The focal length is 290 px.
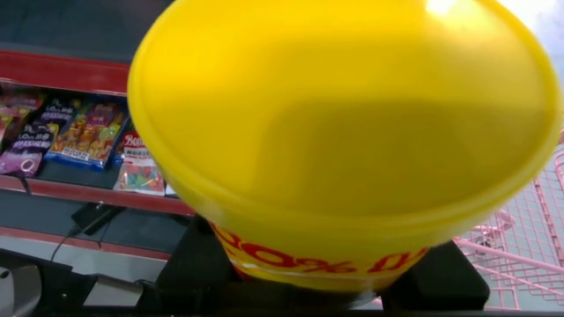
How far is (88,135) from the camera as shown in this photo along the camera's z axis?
0.75 m

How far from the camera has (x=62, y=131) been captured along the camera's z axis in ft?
2.49

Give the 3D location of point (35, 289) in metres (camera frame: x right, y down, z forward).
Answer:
(-0.251, 0.134, 0.298)

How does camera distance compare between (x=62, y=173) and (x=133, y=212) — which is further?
(x=133, y=212)

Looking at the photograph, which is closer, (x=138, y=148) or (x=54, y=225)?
(x=138, y=148)

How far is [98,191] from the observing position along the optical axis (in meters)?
0.71

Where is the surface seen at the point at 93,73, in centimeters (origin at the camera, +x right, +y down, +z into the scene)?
(-22.4, -10.4, 34.7)

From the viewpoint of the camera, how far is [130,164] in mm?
715

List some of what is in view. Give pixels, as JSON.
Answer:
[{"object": "pink wire cart", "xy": [528, 255]}]

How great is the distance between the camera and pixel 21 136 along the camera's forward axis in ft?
2.54

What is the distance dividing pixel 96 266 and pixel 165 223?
0.930ft

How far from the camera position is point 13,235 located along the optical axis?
3.497ft

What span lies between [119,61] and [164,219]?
86.7cm

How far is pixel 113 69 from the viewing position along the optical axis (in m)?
0.34

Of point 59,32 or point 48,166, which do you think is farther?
point 48,166

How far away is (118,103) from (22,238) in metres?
0.72

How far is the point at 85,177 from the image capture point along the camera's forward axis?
72.1cm

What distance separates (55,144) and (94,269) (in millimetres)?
548
